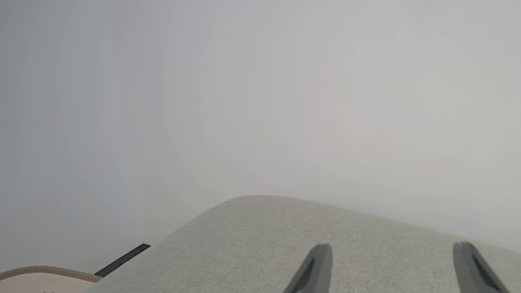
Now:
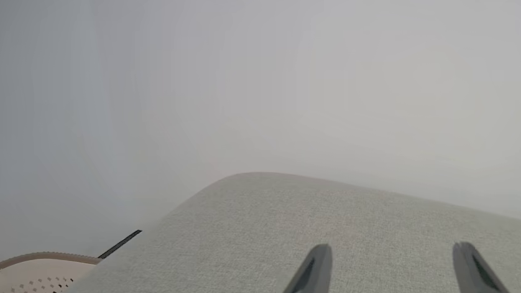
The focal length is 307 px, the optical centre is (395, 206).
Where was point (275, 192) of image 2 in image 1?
[277, 219]
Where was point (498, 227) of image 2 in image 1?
[517, 271]
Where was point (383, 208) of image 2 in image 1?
[392, 242]
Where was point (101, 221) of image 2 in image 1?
[106, 234]
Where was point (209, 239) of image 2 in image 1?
[199, 272]
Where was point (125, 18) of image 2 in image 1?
[142, 33]
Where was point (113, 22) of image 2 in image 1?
[130, 37]
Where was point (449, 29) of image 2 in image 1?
[469, 54]
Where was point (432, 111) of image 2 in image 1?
[448, 137]
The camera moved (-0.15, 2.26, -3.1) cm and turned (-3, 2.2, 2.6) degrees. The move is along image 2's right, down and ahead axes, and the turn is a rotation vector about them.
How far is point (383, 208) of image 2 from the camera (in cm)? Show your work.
In image 1: (392, 242)
Lens distortion: small
With the camera's turn undone = (392, 242) rotated by (3, -2.2, -2.6) degrees = (382, 226)
Parallax in y = 226 - 208 = 18 px
Pixels from centre = 226 - 206 = 20 px
Depth = (focal length * move down - pixels from centre * move ahead) / parallax = (307 * 2.26 - 20 * (-3.1)) / 18 = (693.82 - (-62)) / 18 = 755.82 / 18 = 42.0 cm
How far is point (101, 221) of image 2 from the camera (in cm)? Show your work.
In image 1: (106, 234)
Lens distortion: too large to triangulate
Depth: about 66.8 cm
